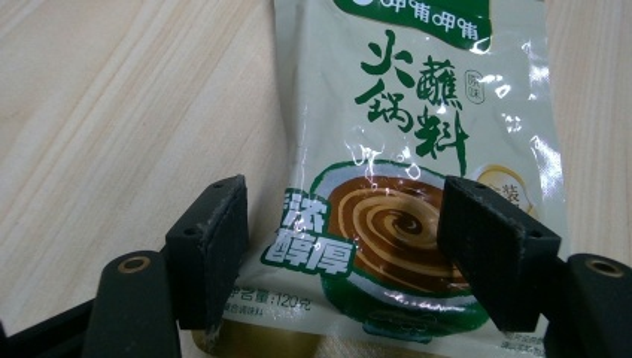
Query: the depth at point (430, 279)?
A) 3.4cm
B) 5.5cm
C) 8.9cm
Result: C)
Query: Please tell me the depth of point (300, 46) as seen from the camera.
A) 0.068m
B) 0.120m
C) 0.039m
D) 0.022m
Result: B)
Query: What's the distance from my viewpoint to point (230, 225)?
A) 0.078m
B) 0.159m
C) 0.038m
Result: A)
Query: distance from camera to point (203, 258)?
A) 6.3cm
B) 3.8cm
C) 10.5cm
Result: A)
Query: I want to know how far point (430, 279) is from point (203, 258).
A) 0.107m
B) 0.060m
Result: B)
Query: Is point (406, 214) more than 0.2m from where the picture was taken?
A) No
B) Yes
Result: A)
